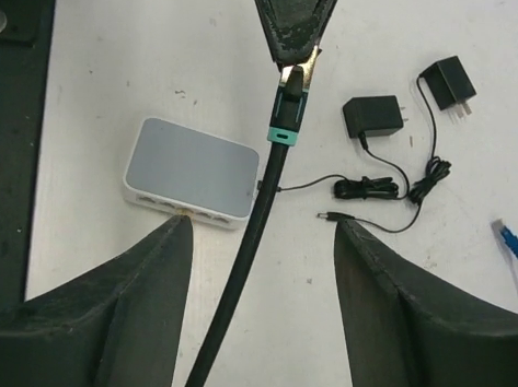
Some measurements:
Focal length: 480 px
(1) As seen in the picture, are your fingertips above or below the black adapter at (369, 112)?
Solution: In the picture, the fingertips are below the black adapter at (369, 112).
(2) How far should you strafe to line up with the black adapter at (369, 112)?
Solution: Just about 9.7cm right.
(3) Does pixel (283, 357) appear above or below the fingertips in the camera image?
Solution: In the camera image, pixel (283, 357) is below the fingertips.
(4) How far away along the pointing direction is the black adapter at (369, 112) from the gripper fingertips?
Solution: About 25.3cm.
